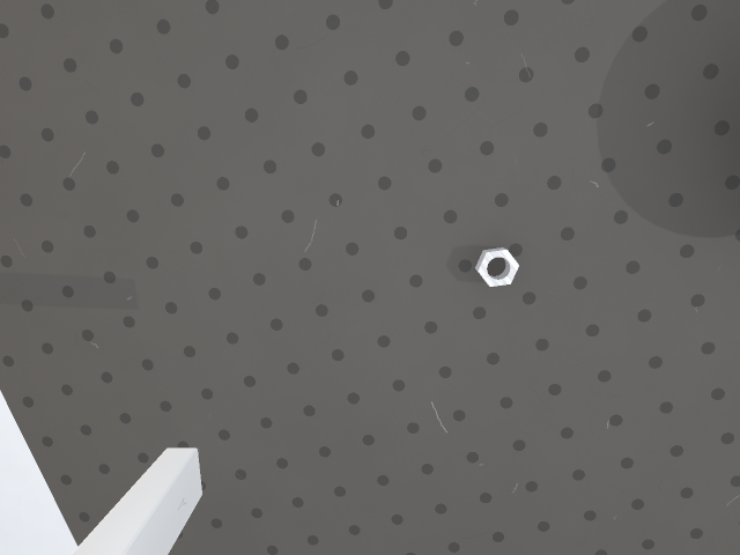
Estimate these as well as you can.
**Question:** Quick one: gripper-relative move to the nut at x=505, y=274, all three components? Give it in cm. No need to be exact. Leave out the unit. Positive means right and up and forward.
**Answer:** (+3, +2, +9)

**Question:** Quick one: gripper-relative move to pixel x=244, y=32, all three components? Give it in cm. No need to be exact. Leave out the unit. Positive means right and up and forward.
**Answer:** (-7, +10, +10)

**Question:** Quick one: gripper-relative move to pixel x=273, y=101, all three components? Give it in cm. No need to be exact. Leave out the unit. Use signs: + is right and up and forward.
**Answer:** (-6, +8, +10)

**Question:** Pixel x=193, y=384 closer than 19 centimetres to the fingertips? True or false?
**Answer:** true

